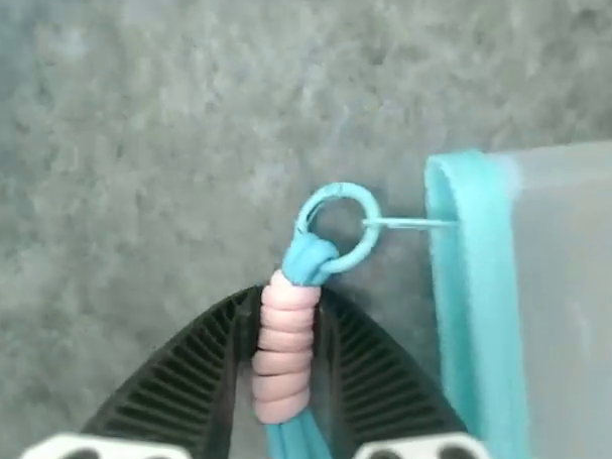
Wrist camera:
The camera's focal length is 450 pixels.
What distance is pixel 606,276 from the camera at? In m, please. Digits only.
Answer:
0.118
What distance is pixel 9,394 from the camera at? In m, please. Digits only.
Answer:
0.126
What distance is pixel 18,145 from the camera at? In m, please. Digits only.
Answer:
0.119
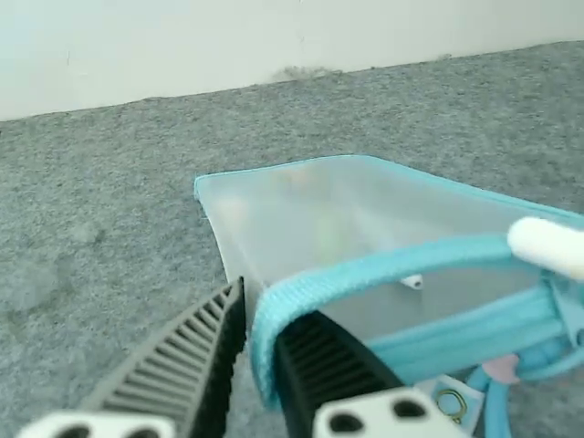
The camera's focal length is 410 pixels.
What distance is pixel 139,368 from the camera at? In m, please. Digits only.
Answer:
0.089
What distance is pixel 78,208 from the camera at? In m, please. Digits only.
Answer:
0.313
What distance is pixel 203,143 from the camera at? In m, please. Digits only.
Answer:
0.362
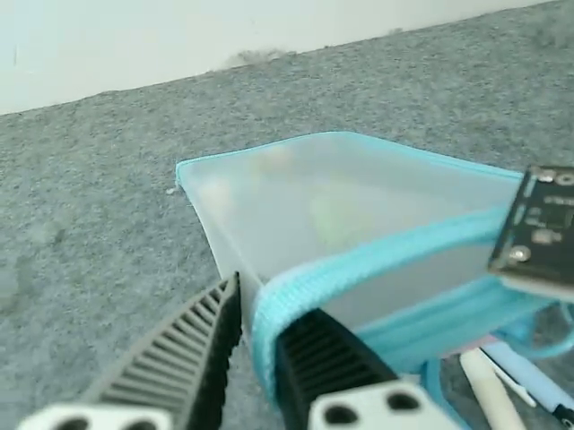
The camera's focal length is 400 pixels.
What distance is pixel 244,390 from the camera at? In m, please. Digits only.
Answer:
0.190
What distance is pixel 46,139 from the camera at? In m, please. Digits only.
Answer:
0.372
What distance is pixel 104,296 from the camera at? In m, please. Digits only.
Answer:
0.239
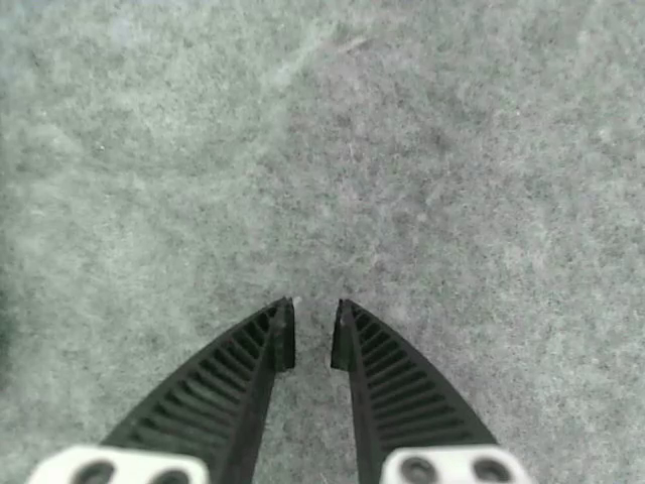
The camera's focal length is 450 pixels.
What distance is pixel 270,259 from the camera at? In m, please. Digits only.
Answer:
0.132
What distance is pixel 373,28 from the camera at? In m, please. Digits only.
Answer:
0.143
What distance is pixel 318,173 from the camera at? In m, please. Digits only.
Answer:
0.136
